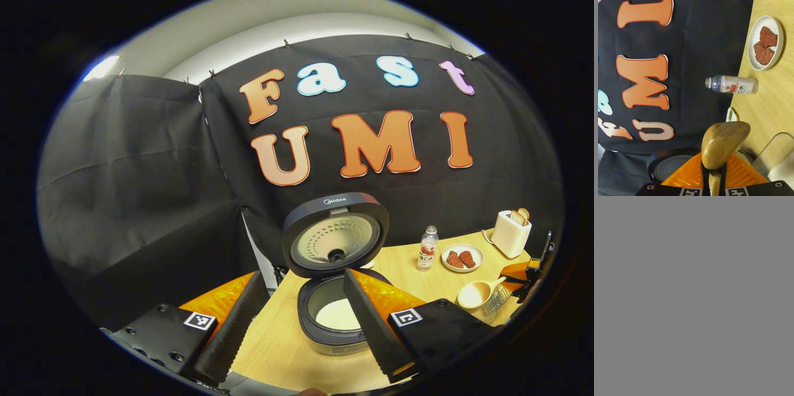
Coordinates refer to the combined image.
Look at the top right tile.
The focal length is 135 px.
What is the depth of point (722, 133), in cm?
9.8
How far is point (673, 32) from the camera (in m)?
0.559
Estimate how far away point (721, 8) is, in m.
0.519
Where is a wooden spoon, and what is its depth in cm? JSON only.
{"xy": [722, 143], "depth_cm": 9.5}
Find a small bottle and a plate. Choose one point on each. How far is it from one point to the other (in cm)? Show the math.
Small bottle: at (732, 85), depth ~ 43.8 cm
Plate: at (755, 38), depth ~ 45.5 cm
Gap in the image plane ~ 22.5 cm
Depth gap = 45.5 - 43.8 = 1.7 cm
Total distance = sqrt(gap in the image plane**2 + depth gap**2) = sqrt(22.5**2 + 1.7**2) = 22.6 cm
